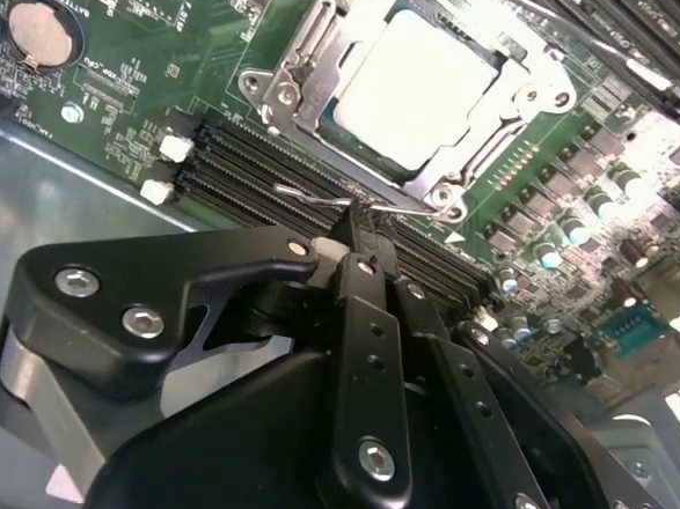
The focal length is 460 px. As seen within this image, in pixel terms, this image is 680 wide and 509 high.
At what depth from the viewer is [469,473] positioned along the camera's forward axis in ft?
0.233

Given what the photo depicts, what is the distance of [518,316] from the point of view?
22.3 centimetres

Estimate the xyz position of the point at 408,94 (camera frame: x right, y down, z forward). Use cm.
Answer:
(2.3, -5.4, 15.5)

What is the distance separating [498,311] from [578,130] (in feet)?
0.256

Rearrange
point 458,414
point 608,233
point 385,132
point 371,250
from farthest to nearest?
point 608,233 > point 385,132 > point 371,250 > point 458,414

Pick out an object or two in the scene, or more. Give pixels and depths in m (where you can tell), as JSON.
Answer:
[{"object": "thin wire locking lever", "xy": [308, 199]}, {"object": "green motherboard", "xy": [134, 90], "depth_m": 0.164}, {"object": "cpu cover", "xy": [304, 73], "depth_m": 0.155}]

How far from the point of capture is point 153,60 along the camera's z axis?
0.158m

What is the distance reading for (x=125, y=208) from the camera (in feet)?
0.583

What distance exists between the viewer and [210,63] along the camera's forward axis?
158 millimetres

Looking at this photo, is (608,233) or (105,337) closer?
(105,337)

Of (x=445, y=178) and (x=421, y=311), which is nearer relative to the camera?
(x=421, y=311)

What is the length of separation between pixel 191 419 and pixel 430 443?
1.62 inches

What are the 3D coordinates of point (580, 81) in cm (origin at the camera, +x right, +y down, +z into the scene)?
(8.3, -5.9, 15.9)

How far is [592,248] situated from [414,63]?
0.372 ft

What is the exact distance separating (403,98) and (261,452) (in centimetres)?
12.7

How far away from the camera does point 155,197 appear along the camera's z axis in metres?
0.169

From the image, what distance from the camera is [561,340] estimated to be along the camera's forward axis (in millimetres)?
232

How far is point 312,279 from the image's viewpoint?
0.372ft
